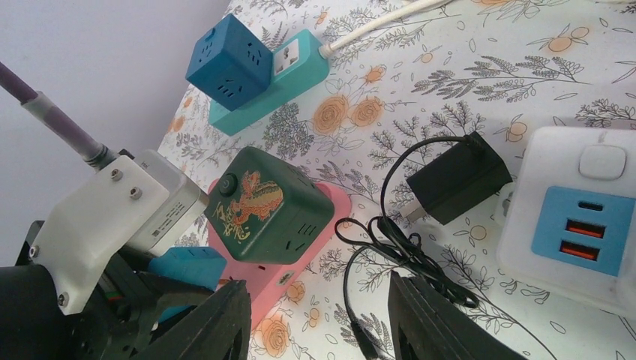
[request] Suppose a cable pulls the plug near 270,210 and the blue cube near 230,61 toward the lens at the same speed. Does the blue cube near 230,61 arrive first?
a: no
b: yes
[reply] a
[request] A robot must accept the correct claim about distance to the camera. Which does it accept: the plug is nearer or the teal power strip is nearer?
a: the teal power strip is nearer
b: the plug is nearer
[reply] b
